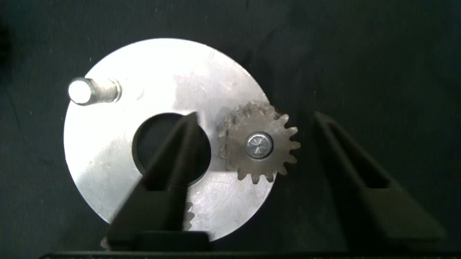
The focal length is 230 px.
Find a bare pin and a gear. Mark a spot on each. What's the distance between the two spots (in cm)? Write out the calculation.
Bare pin: at (85, 91), depth ≈ 12.6 cm
Gear: at (258, 146), depth ≈ 11.5 cm
Gap across the image ≈ 9.7 cm
Depth gap = 12.6 − 11.5 = 1.1 cm
Total distance = √(gap across the image² + depth gap²) = √(9.7² + 1.1²) = 9.8 cm
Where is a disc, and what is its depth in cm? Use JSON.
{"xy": [108, 173], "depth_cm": 15.3}
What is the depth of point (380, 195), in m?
0.08
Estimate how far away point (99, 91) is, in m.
0.13
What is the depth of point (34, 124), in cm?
15.4
